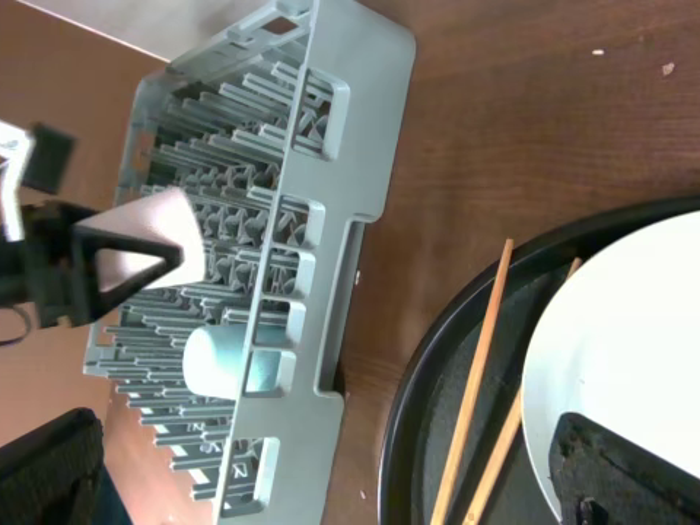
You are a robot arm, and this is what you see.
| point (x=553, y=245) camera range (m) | 0.27 |
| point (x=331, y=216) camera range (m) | 0.38 |
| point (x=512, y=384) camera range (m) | 0.30 |
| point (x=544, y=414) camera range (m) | 0.27 |
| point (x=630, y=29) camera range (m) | 0.28 |
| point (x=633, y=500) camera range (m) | 0.07 |
